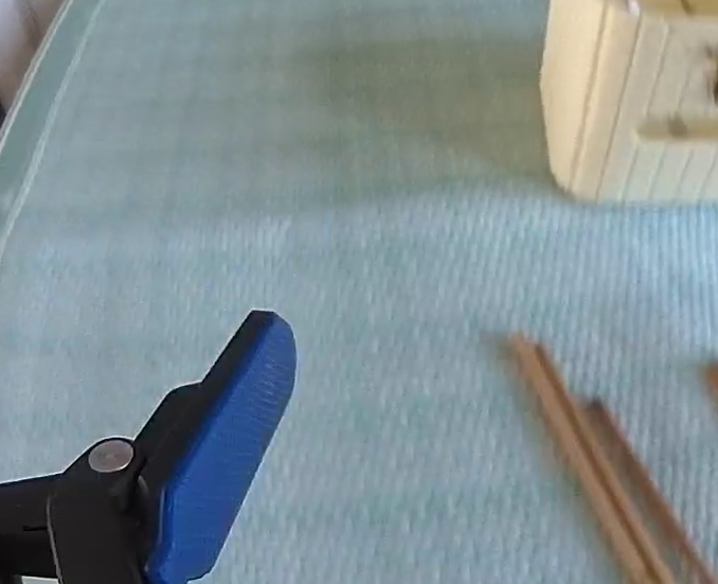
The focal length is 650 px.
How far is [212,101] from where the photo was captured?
1.340 feet

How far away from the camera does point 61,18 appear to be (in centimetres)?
48.6

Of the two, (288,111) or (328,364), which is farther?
(288,111)

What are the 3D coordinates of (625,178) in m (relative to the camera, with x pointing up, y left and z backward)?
(0.056, -0.136, -0.312)

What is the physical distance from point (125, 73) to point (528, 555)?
0.395 meters

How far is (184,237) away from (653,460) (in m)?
0.257

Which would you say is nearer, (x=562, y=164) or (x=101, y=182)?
(x=562, y=164)

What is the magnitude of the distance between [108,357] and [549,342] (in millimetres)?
214

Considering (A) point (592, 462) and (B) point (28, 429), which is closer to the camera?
(A) point (592, 462)

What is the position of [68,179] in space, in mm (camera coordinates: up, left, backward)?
(60, 186, -381)

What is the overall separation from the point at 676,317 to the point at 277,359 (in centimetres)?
23.7

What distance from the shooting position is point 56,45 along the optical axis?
1.527 ft

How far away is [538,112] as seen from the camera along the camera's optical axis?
376 millimetres

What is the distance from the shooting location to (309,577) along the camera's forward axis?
9.87 inches

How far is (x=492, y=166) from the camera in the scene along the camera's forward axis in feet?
1.169

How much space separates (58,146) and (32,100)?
0.068 metres

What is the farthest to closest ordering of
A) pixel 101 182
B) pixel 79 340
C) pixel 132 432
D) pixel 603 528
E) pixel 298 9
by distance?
pixel 298 9 → pixel 101 182 → pixel 79 340 → pixel 132 432 → pixel 603 528

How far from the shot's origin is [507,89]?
0.390 m

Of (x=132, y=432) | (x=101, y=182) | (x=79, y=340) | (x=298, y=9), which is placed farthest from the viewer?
(x=298, y=9)

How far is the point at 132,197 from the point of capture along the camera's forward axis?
14.46 inches

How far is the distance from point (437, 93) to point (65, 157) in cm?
24.7

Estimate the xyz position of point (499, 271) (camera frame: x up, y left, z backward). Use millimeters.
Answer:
(10, -69, -319)

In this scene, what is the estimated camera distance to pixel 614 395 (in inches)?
10.87
